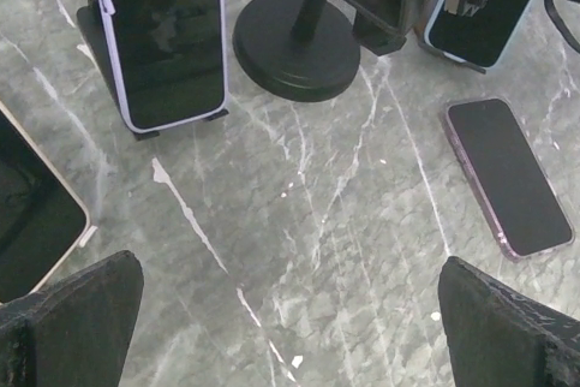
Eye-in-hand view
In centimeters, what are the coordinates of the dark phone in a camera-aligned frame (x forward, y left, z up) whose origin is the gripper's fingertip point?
[30.1, -18.0, 3.9]
